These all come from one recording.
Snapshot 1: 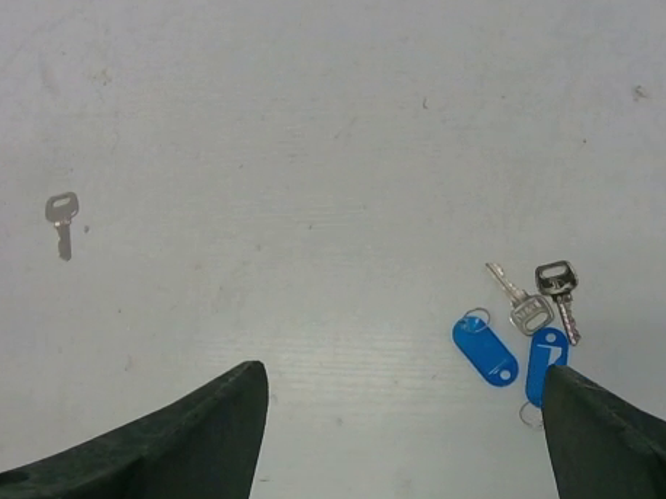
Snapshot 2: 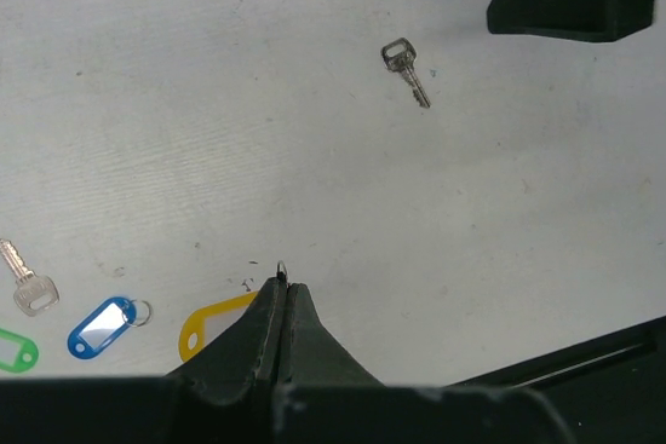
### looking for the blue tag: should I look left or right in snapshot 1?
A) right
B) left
A

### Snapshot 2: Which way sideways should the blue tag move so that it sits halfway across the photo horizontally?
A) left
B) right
B

